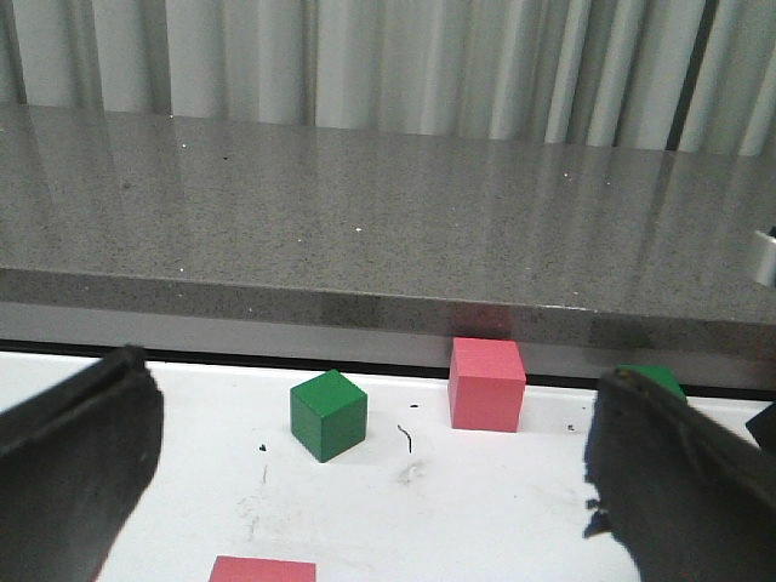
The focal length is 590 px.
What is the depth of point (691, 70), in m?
1.072
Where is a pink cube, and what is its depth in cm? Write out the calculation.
Location: (486, 387)
Edge pixels: (484, 430), (490, 340)
Apparent span = √((490 − 484)² + (430 − 340)²) = 90 px
Real span ≈ 8.1 cm
Depth = focal length × real span ÷ apparent span = 590 × 8.1 ÷ 90 = 53.1 cm
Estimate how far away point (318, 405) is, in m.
0.490
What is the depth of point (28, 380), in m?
0.576
